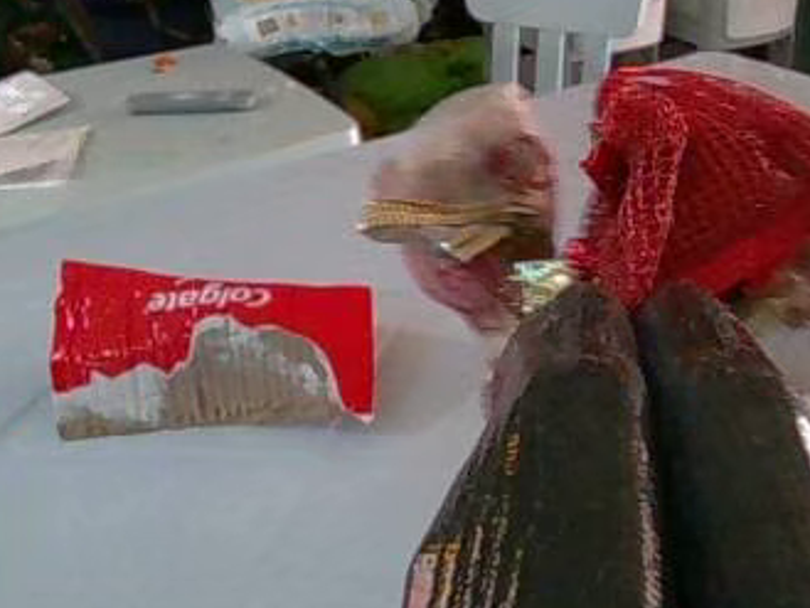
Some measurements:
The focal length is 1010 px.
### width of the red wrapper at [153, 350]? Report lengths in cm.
5.0 centimetres

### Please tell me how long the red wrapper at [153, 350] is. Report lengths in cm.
11.0 centimetres

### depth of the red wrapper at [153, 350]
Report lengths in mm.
347 millimetres

